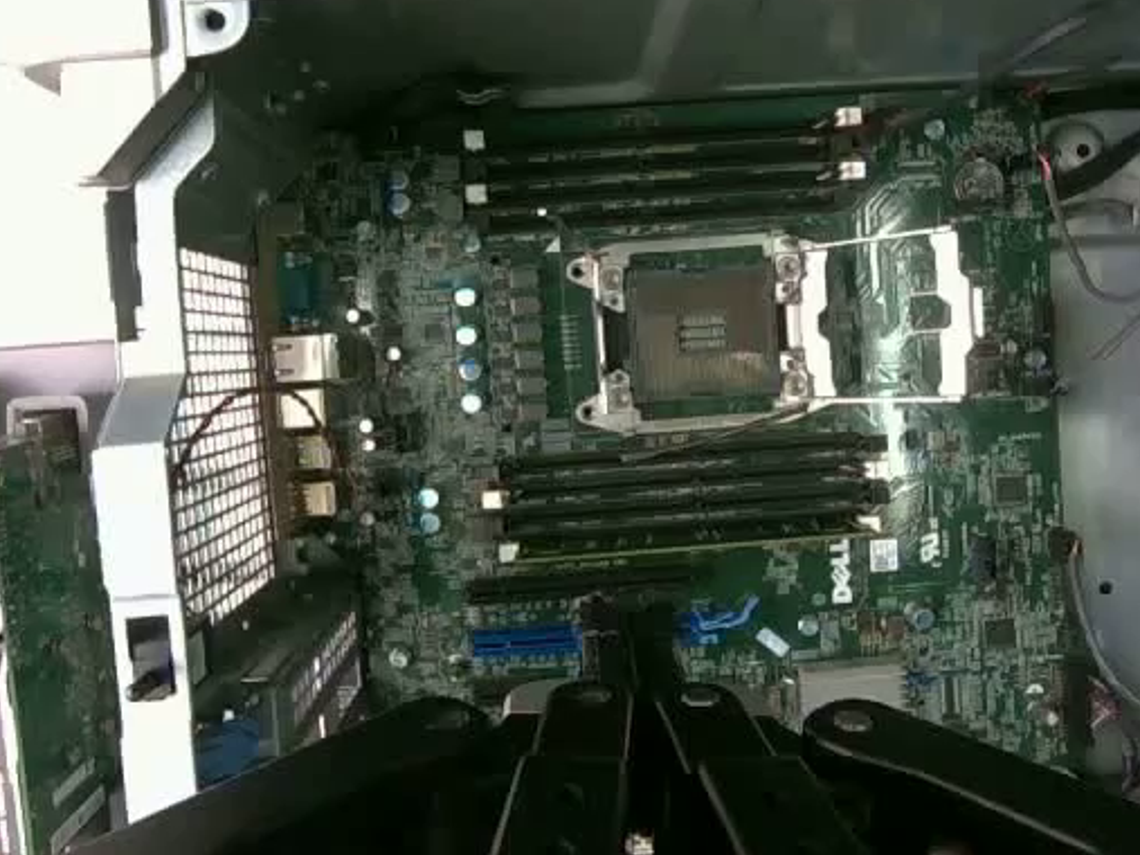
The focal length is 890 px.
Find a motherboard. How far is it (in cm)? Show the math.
Position in the image: (709, 358)
Edges: (290, 453), (1054, 424)
Apparent span = √((1054 − 290)² + (453 − 424)²) = 765 px
True span ≈ 30.0 cm
Depth = focal length × true span / apparent span = 890 × 30.0 / 765 = 34.9 cm
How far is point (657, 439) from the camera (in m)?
0.350
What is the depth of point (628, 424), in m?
0.349
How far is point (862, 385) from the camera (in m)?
0.350
